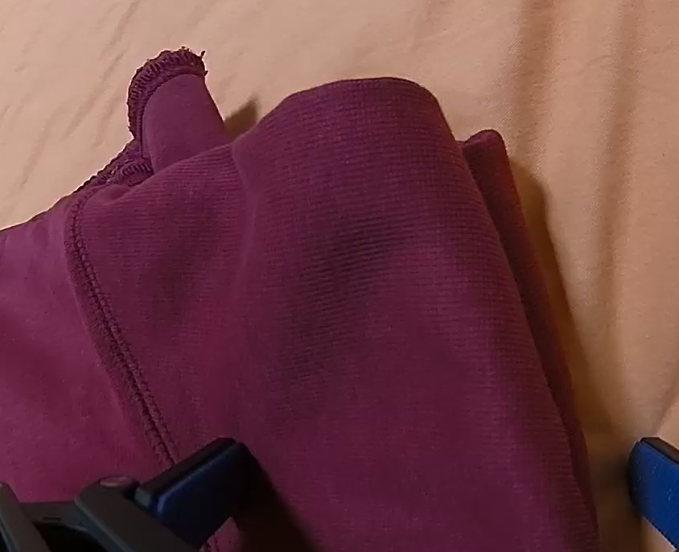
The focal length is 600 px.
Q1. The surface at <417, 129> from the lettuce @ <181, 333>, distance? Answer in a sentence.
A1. I don't see the lettuce anywhere in the frame.

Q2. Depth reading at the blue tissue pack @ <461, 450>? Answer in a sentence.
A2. The camera can't see the blue tissue pack from here.

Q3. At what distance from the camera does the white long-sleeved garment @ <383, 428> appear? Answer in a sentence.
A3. I can't spot any white long-sleeved garment.

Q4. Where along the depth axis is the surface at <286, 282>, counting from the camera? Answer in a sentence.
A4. It's roughly 12.1 cm from the lens.

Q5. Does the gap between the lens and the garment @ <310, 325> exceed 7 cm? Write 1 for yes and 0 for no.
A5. 1

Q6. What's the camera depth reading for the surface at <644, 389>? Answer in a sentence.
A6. Its depth is about 11.2 cm.

